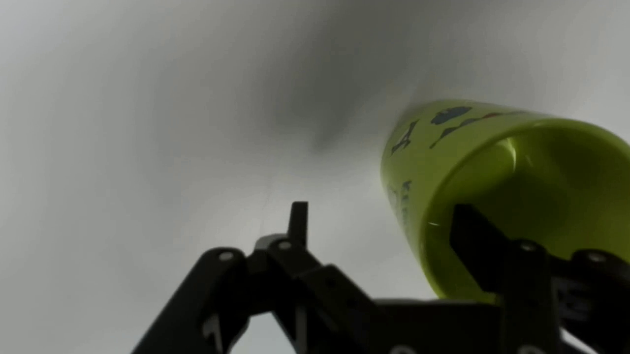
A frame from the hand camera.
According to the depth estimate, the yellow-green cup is 17 centimetres from the camera.
